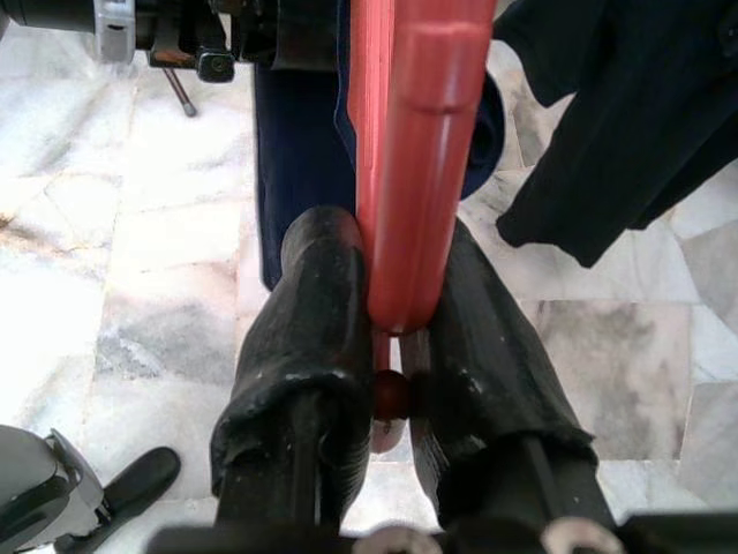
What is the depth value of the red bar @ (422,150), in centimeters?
approx. 5.8 cm
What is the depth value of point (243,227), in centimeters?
approx. 95.1 cm
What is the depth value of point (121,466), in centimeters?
approx. 73.5 cm
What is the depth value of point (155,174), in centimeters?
approx. 100.1 cm
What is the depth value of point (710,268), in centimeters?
approx. 99.3 cm
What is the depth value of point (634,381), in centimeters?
approx. 87.0 cm
